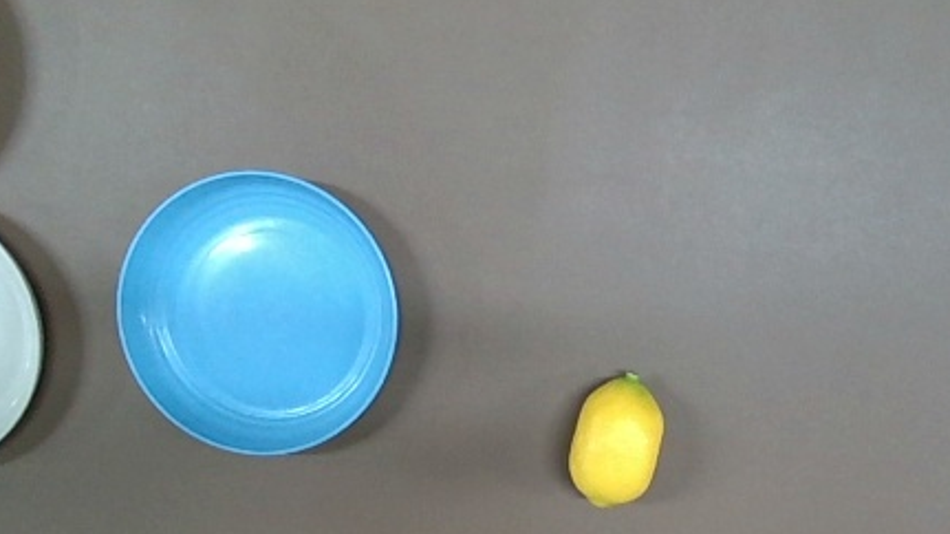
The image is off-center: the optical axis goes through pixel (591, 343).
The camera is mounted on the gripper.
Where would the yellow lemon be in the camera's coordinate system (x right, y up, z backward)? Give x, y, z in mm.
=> 17, -64, -554
